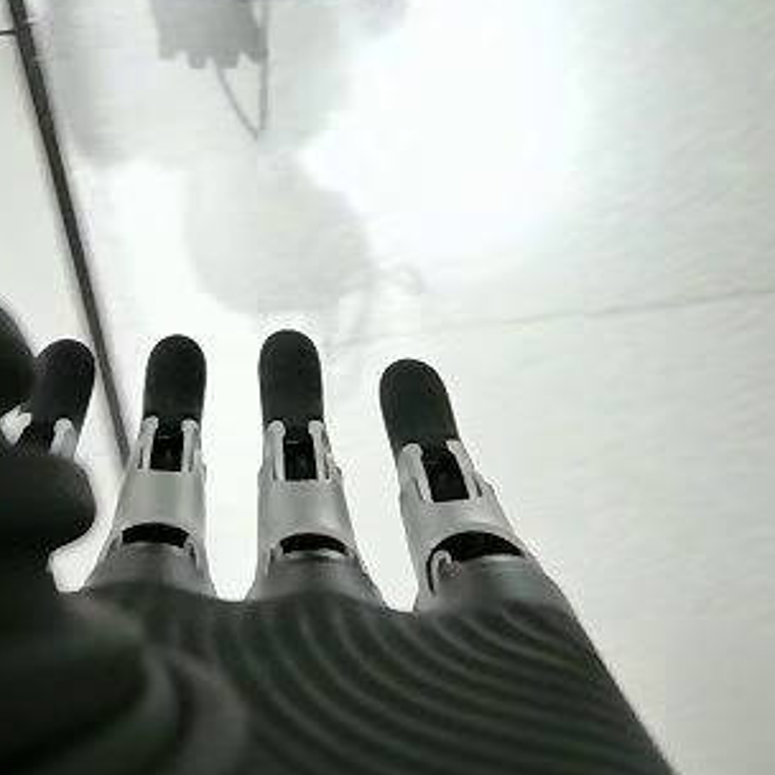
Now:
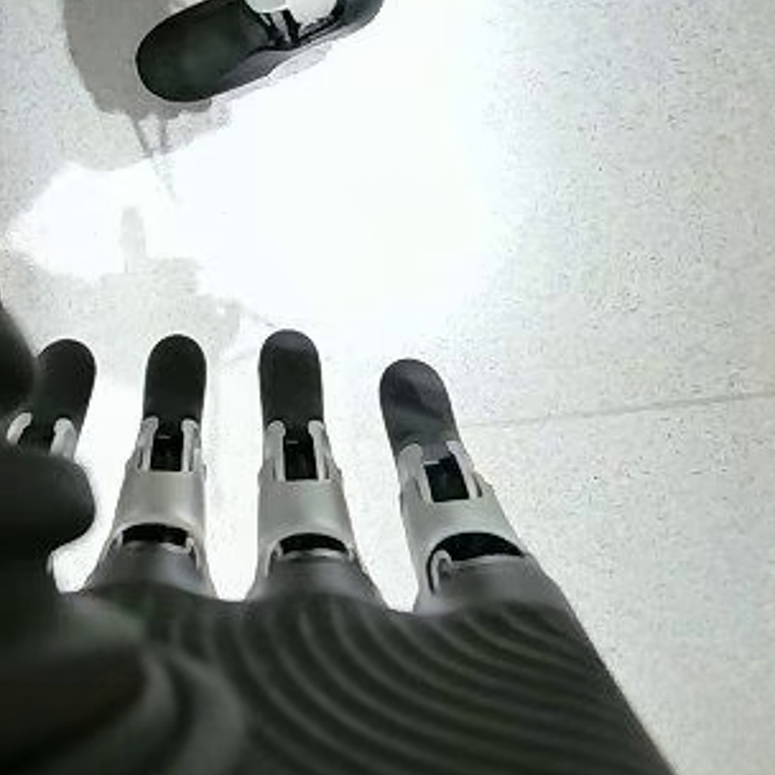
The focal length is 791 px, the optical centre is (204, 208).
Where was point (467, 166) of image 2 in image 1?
[537, 51]
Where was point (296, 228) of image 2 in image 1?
[357, 121]
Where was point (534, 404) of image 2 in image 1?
[603, 292]
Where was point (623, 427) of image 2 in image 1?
[699, 314]
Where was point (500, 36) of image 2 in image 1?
out of view
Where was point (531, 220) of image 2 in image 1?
[605, 104]
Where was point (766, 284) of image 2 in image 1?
out of view
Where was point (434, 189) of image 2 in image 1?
[501, 76]
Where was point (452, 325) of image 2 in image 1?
[518, 215]
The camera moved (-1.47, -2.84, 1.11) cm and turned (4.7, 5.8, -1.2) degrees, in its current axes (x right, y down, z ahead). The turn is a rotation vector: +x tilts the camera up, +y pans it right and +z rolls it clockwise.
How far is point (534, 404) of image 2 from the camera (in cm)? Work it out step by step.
In image 1: (603, 292)
Lens distortion: too large to triangulate
Estimated depth ≈ 59.6 cm
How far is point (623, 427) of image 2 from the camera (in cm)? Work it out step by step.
In image 1: (699, 314)
Lens distortion: too large to triangulate
Estimated depth ≈ 59.7 cm
